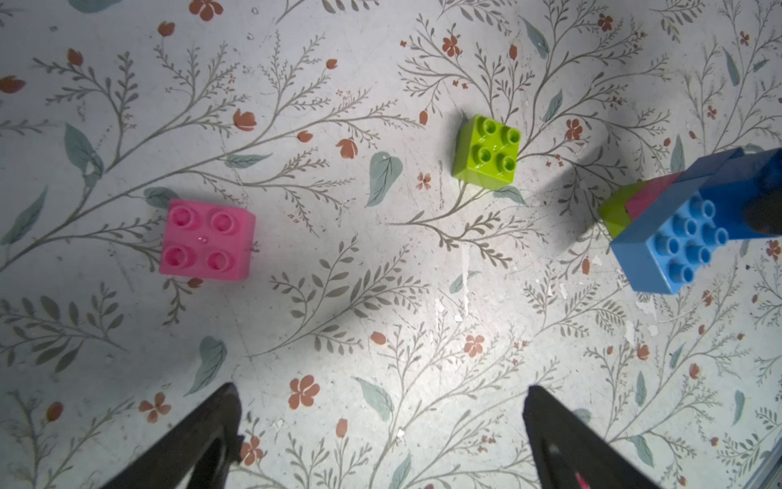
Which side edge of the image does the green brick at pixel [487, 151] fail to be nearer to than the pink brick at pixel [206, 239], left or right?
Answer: left
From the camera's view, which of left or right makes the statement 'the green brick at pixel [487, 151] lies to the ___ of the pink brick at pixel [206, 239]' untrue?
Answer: left
